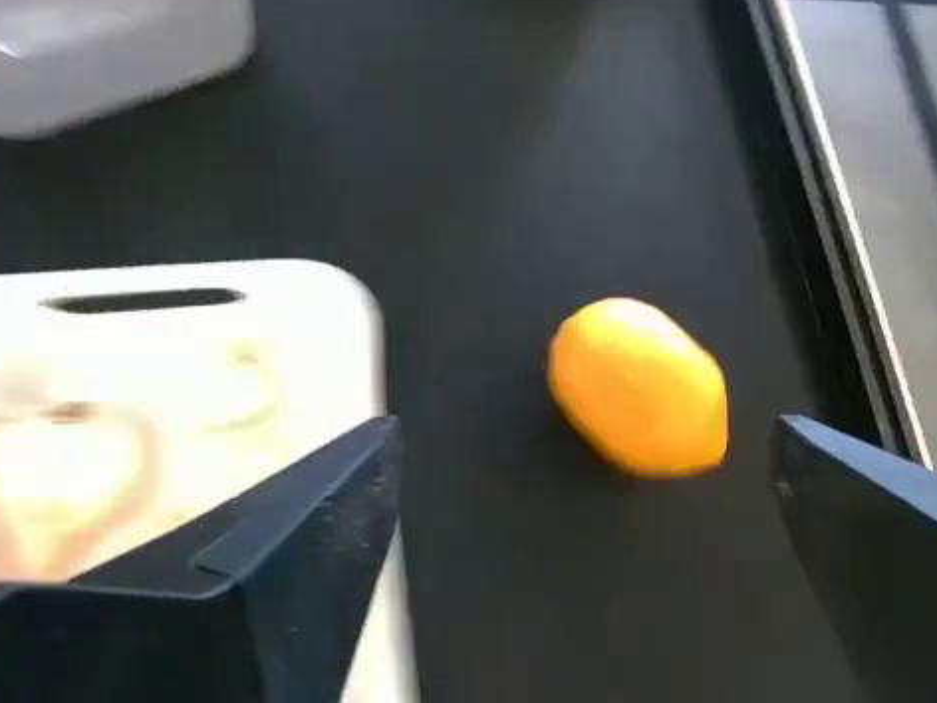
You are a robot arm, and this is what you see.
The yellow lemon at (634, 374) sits 23.6 cm from the camera.
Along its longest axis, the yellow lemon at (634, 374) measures 7.8 cm.
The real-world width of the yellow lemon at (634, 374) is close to 5.6 cm.
